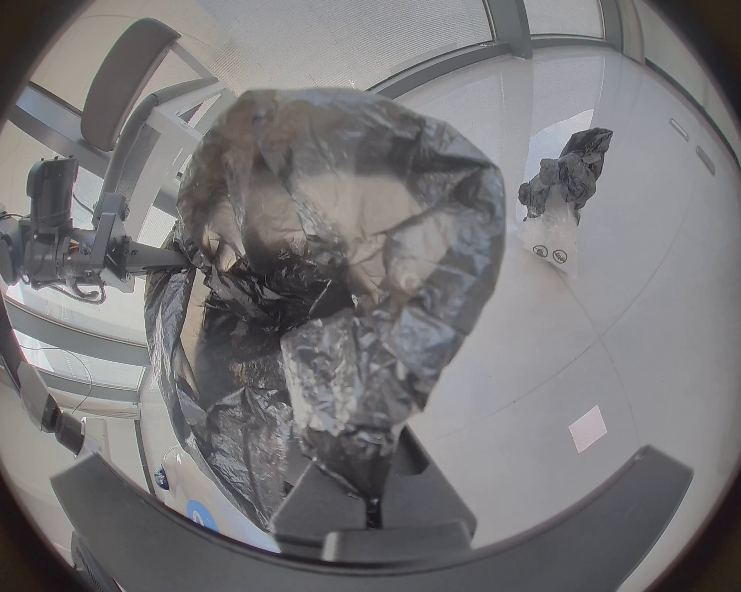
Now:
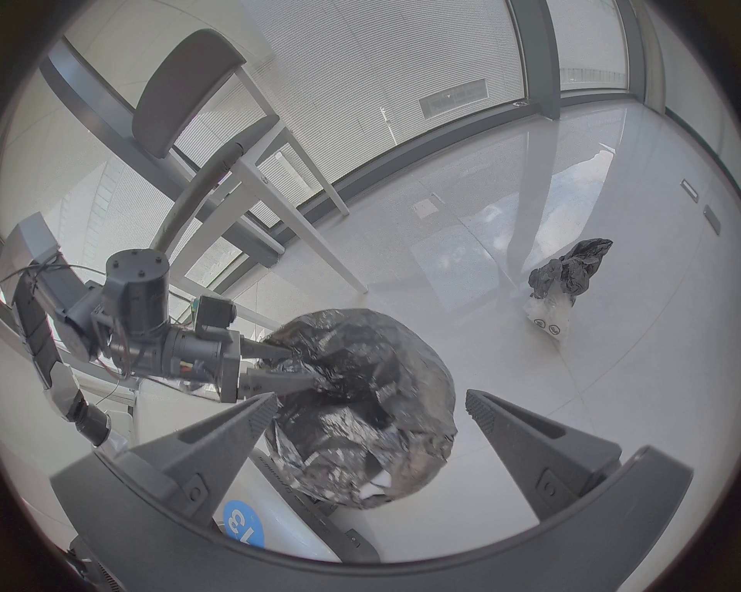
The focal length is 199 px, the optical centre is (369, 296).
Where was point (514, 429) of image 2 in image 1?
on the gripper
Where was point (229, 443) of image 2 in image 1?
on the gripper
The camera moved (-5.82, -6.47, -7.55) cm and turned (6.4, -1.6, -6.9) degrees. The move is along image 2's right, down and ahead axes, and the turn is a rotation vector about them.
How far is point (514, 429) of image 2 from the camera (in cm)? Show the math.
In image 1: it moves with the camera, so can't triangulate
Depth ≈ 5.2 cm
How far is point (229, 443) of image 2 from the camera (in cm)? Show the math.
In image 1: it moves with the camera, so can't triangulate
Depth ≈ 5.2 cm
